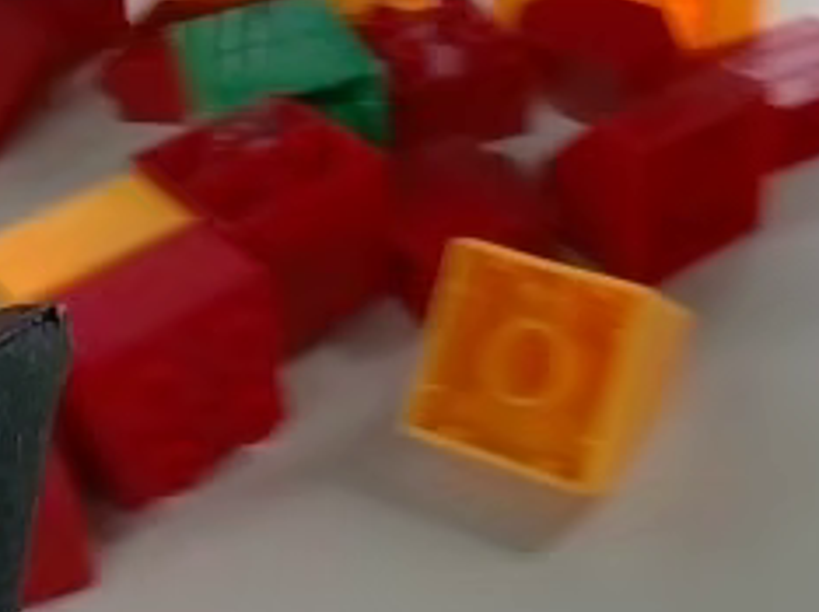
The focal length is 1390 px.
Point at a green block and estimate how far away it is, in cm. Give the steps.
Position in the image: (278, 47)
Edge pixels: (172, 40), (382, 74)
Apparent span = sqrt((382 - 172)^2 + (74 - 40)^2) = 213 px
Physical span ≈ 4.2 cm
Distance from the camera = focal length * physical span / apparent span = 1390 * 4.2 / 213 = 27.4 cm
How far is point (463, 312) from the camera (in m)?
0.215
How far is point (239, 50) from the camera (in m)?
0.263
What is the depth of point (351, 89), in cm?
25.9
